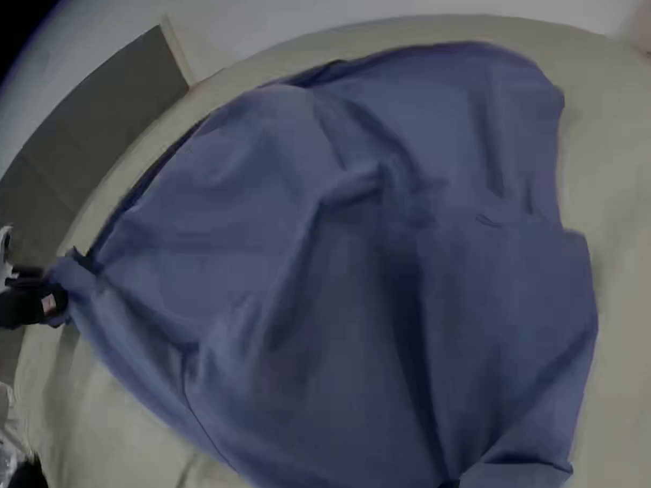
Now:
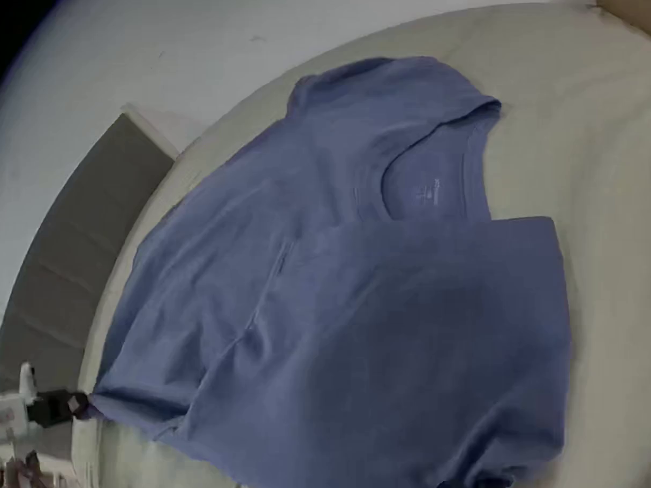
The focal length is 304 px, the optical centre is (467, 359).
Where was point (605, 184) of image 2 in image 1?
[647, 231]
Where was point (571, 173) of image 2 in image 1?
[617, 209]
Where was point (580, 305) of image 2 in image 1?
[603, 346]
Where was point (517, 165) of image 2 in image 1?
[566, 183]
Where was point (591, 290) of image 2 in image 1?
[617, 333]
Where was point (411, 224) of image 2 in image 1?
[443, 204]
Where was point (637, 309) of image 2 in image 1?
out of view
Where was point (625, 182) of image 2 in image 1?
out of view
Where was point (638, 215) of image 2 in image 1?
out of view
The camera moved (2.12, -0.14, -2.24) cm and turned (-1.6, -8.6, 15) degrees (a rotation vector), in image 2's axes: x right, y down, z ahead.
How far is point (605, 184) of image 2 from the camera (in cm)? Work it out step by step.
Match in image 1: (647, 231)
Lens distortion: too large to triangulate
Depth by eye ~ 16.0 cm
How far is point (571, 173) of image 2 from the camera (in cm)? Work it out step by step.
Match in image 1: (617, 209)
Lens distortion: too large to triangulate
Depth by eye ~ 16.7 cm
